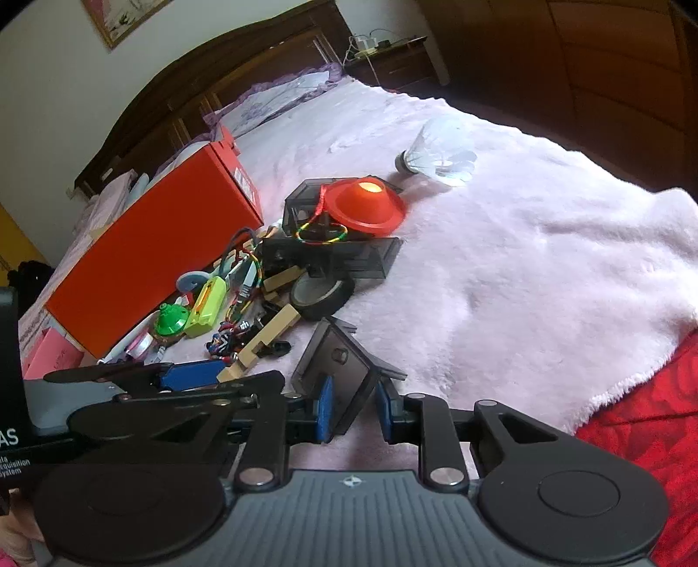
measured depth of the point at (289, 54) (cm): 142
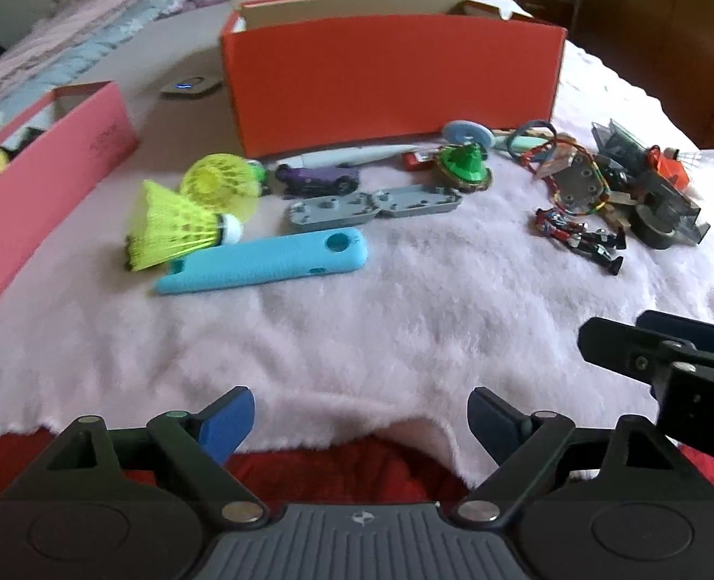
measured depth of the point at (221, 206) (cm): 33
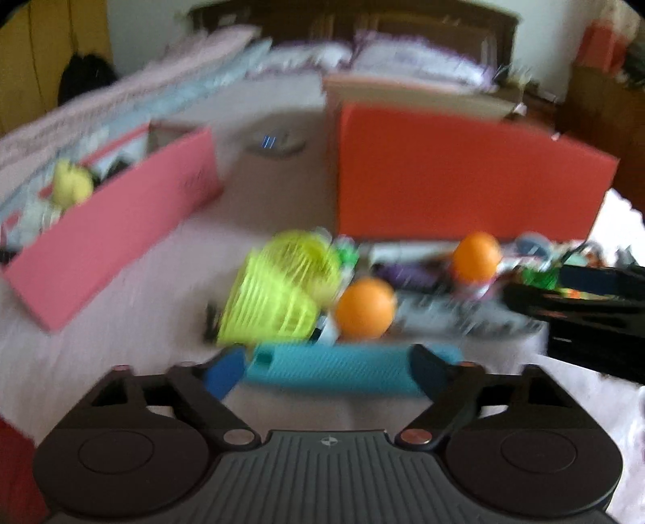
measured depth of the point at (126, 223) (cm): 26
